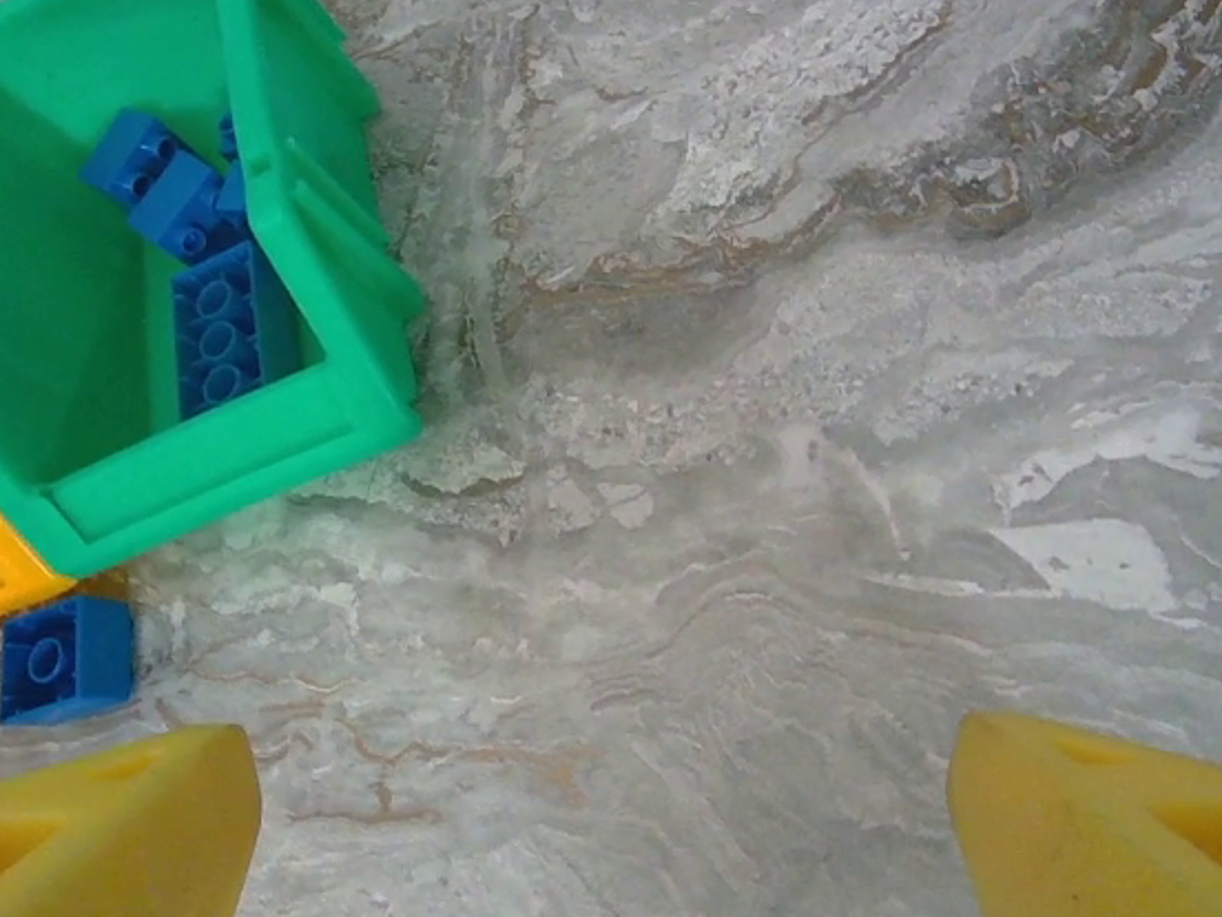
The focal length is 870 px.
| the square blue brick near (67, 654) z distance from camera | 26 centimeters. |
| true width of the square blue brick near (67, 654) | 4 centimeters. |
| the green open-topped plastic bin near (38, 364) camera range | 26 centimeters. |
